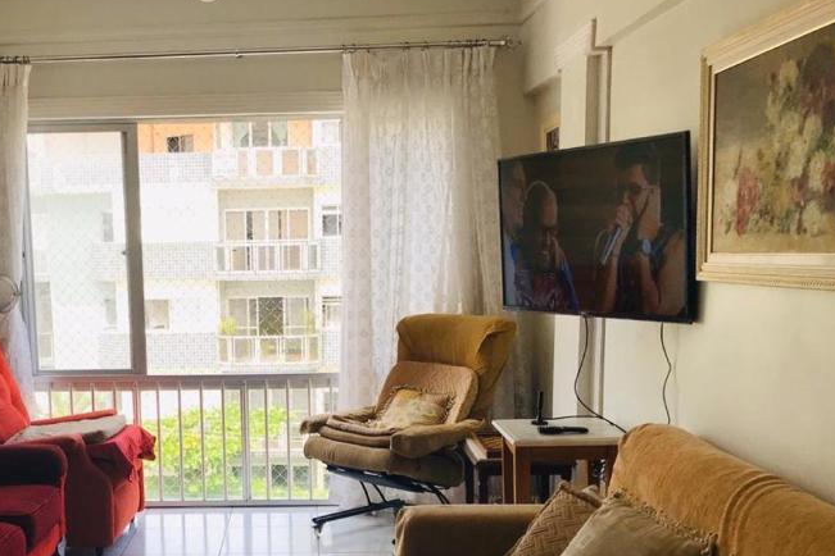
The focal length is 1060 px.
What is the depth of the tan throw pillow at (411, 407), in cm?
499.2
